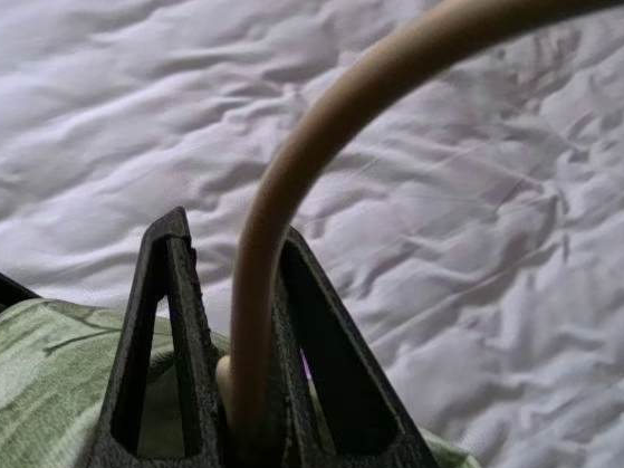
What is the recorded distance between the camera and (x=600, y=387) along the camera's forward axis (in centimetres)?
58.9

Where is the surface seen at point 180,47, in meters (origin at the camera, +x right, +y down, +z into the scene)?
(-0.121, -0.170, 0.648)

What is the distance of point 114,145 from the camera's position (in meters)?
0.59

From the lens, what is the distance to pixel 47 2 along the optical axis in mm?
635

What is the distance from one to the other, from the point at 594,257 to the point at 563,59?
21.0cm

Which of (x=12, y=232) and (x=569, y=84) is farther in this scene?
(x=569, y=84)

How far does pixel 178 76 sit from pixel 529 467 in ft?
1.38

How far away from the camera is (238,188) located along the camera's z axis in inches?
23.65

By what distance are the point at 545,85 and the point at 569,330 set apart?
0.798 feet

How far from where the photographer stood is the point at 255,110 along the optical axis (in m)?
0.64

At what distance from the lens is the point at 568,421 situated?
0.57m

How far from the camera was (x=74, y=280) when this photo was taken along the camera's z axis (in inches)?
20.76

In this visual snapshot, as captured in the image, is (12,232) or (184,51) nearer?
(12,232)

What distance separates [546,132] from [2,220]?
0.48 m

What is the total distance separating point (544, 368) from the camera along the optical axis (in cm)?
58.8

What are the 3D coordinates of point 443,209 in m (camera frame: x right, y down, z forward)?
(0.106, -0.020, 0.633)

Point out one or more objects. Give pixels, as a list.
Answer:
- hanger (343, 114)

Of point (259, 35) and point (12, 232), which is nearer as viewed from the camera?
point (12, 232)
